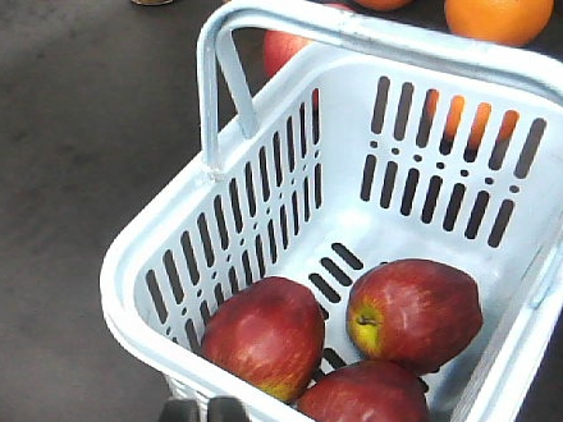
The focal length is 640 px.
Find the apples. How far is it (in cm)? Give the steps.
Pixel: (265, 335)
Edges: (223, 304), (320, 359)
Span in the image = sqrt((320 - 223)^2 + (359 - 304)^2) = 112 px
Actual span ≈ 6.7 cm
Depth = focal length * actual span / span in the image = 640 * 6.7 / 112 = 38.3 cm
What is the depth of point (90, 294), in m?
0.499
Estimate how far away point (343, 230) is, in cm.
50.3
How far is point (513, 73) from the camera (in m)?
0.217
